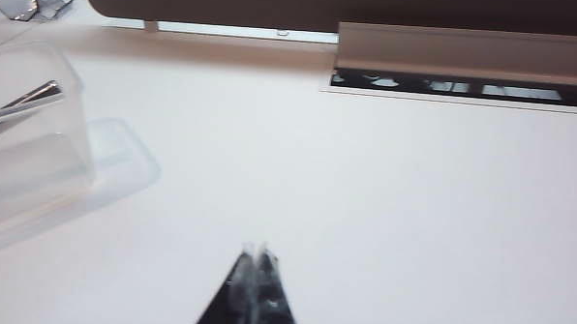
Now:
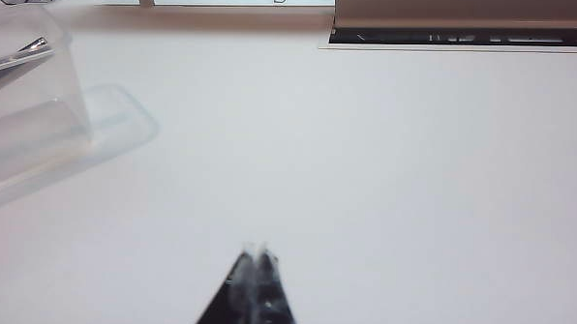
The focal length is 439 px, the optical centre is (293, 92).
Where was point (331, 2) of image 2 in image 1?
[333, 40]
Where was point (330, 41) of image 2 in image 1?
[331, 82]
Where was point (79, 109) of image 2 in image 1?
[82, 145]
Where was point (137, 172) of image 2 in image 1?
[138, 219]
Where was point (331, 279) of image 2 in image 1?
out of view
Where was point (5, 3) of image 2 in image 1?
[9, 18]
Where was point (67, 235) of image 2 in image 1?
[67, 286]
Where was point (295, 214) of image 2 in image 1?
[292, 276]
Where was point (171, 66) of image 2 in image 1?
[174, 100]
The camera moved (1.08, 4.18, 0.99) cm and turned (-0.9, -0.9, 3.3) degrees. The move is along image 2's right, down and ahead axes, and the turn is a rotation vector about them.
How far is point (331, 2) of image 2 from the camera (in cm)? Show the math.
Same point in image 1: (333, 40)
Lens distortion: small
Corrected for the turn = (333, 40) rotated by (0.9, 0.9, -3.3) degrees = (337, 30)
Shift in y = 30 - 2 = 28 px
Pixels from centre = 30 - 92 = -62 px
Depth = (focal length * move down - pixels from centre * move ahead) / shift = (439 * 4.18 - (-62) * 0.99) / 28 = (1835.02 - (-61.38)) / 28 = 1896.4 / 28 = 67.7 cm
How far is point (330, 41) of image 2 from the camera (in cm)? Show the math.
Same point in image 1: (331, 82)
Lens distortion: small
Corrected for the turn = (331, 82) rotated by (0.9, 0.9, -3.3) degrees = (337, 73)
Shift in y = 73 - 41 = 32 px
Pixels from centre = 73 - 92 = -19 px
Depth = (focal length * move down - pixels from centre * move ahead) / shift = (439 * 4.18 - (-19) * 0.99) / 32 = (1835.02 - (-18.81)) / 32 = 1853.83 / 32 = 57.9 cm
